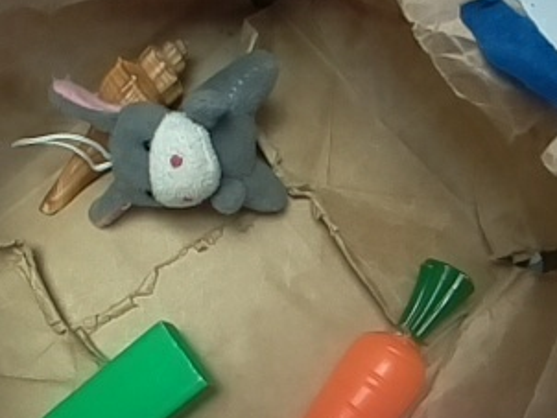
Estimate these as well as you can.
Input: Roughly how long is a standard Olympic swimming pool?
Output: An Olympic swimming pool is 50 metres long.
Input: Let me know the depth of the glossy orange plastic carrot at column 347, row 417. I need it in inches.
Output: ~8.7 in
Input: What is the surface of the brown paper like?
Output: Creased and wrinkled
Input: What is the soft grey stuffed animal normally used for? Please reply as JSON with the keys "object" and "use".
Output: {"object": "grey stuffed animal", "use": "playing with or cuddling"}
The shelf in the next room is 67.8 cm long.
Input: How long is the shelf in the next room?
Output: The shelf in the next room is 67.8 cm long.
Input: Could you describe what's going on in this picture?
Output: Several small objects lie on crumpled brown paper. There is a grey plush animal resting against a tan spiral shell, a plastic carrot, and a bright green block. Something blue is partly visible in the top right corner.
